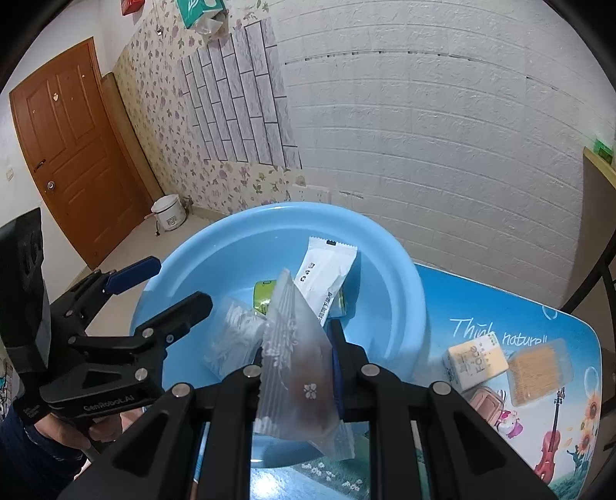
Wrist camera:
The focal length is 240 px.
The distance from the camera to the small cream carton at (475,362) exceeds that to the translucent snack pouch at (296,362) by 84 millimeters.
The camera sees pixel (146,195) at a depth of 1752 millimeters.
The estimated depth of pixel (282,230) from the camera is 273 millimeters.
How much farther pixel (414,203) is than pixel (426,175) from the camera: 88 millimeters.
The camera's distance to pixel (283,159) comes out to 842 millimeters.
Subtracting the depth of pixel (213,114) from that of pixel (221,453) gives -798 millimeters.
